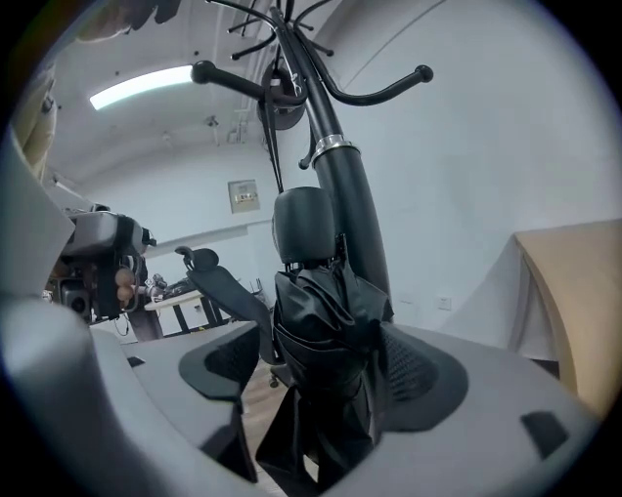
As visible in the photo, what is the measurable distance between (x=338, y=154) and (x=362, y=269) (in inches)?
4.15

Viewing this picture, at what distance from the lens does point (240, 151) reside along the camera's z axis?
2.357m

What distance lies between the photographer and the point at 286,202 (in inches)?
3.85

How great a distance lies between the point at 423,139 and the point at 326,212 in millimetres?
1001

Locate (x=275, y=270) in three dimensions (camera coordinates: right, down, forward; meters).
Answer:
(-0.616, 0.388, 2.497)

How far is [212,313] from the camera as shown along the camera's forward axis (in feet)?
3.858

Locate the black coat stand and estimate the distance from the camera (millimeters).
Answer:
(340,186), 123 millimeters

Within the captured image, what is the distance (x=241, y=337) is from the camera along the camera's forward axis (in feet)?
0.262

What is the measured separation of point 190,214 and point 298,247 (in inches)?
106.83

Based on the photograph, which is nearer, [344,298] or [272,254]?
[344,298]

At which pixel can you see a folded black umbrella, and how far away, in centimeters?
[326, 332], 7.7 centimeters

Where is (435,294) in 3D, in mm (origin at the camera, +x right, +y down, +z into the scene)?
(805, 295, 761)

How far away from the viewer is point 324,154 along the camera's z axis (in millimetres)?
125

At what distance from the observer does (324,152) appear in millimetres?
125

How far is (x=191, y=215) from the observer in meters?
1.957

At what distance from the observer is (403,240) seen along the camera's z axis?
905mm

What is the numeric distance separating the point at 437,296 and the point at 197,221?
2986mm

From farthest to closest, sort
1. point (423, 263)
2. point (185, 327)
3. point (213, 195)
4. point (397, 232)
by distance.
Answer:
point (213, 195), point (185, 327), point (397, 232), point (423, 263)
